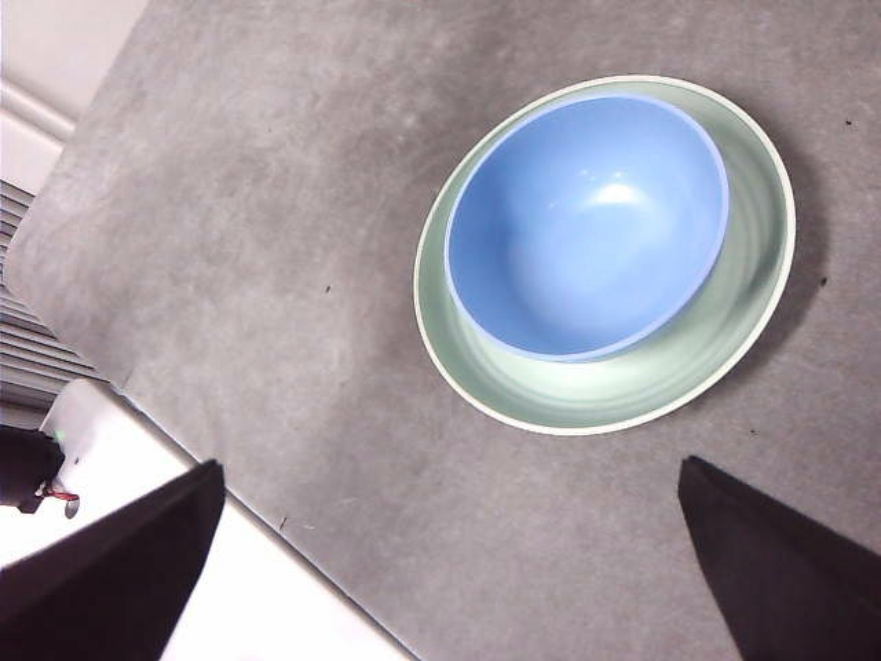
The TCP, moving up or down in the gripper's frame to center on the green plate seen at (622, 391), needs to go 6.9 cm down.
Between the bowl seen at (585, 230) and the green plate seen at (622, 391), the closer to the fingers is the green plate.
